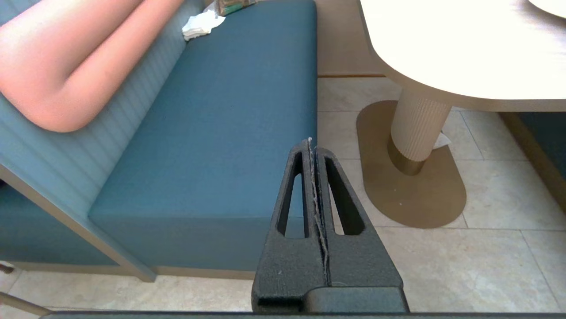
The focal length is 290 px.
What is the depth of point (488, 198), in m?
1.126
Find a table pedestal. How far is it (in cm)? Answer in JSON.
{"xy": [413, 184], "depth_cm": 116.9}
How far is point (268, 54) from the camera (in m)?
0.979
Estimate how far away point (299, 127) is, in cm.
73.5
